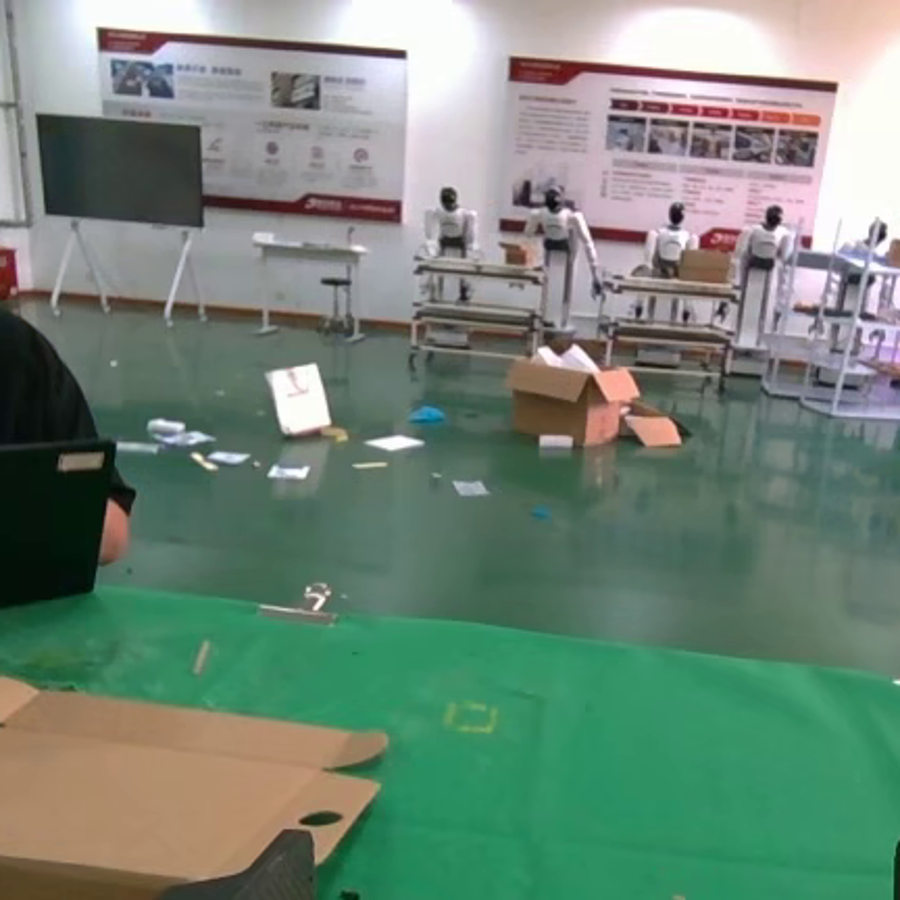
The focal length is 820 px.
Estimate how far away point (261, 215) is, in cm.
624.5
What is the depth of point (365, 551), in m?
2.89
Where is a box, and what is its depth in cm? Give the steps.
Position in the image: (555, 401)
Endpoints: (513, 398), (619, 409)
Apparent size = sqrt((619 - 513)^2 + (409 - 398)^2) = 107 px
Physical size ≈ 57.6 cm
Depth = focal length * physical size / apparent size = 820 * 57.6 / 107 = 441.4 cm
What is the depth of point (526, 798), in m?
0.55
